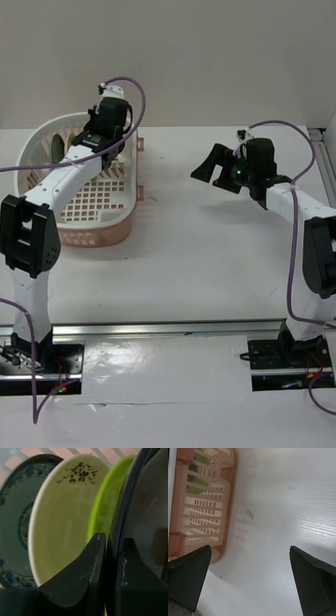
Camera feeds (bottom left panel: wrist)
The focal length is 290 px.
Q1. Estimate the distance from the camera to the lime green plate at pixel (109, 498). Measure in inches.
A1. approx. 8.4 inches

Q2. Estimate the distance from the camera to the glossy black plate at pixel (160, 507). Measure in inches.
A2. approx. 6.9 inches

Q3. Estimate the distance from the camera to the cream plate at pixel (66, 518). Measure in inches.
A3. approx. 10.9 inches

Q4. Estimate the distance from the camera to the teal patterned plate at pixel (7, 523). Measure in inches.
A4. approx. 11.1 inches

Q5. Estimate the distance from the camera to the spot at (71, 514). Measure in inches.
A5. approx. 11.1 inches

